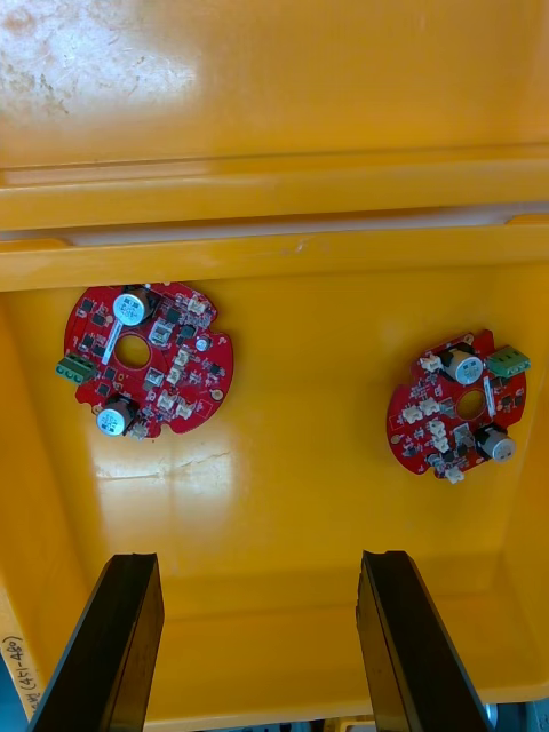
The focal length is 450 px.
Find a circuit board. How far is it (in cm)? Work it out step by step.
Location: (426, 423)
Edges: (406, 466), (498, 350)
Apparent size = √((498 − 406)² + (466 − 350)²) = 148 px
True size ≈ 8.6 cm
Distance from the camera = focal length × true size / apparent size = 450 × 8.6 / 148 = 26.1 cm
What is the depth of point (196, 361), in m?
0.24
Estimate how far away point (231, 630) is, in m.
0.33
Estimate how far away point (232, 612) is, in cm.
33.5
